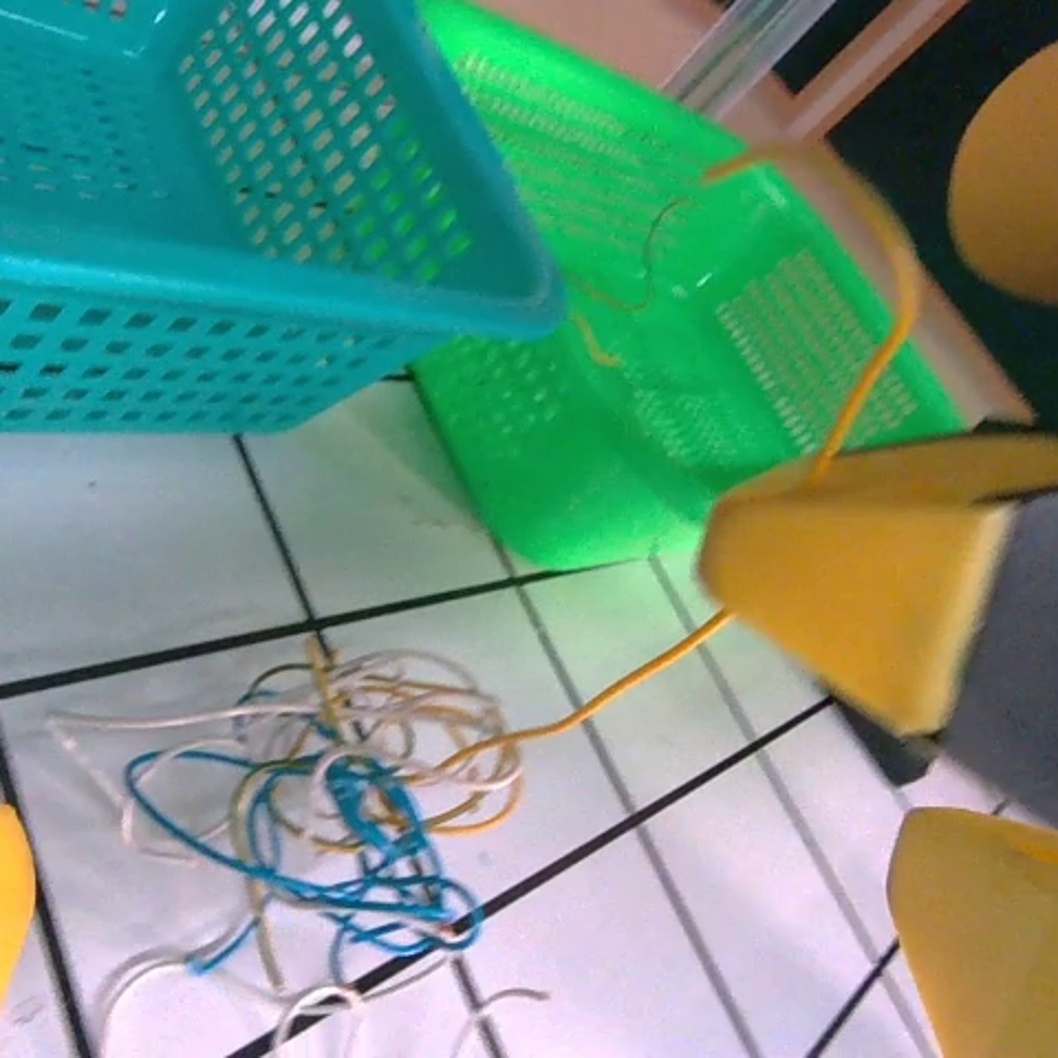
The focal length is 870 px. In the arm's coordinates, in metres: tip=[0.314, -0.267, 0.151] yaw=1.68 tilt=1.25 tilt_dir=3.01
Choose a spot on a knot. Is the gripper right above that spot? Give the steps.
Knot: at (329, 805)
Where the gripper would land: (53, 1051)
Offset right in the image ≈ 0.058 m
Offset up in the image ≈ 0.068 m
Image right, in the arm's axes = (cos(yaw), sin(yaw)) = (cos(1.68), sin(1.68)) = (-0.109, 0.994)
Image up, in the arm's axes = (-sin(yaw), cos(yaw)) = (-0.994, -0.109)
Move = offset right × image right + offset up × image up = 0.058 × (-0.109, 0.994) + 0.068 × (-0.994, -0.109) = (-0.074, 0.050) m
Goal = tip + move = (0.314, -0.267) + (-0.074, 0.050) = (0.240, -0.217) m
Length of the move = √((-0.074)² + 0.050²) = 0.089 m
Lined up (within 0.02 m)? 0.089 ≥ 0.02, so no
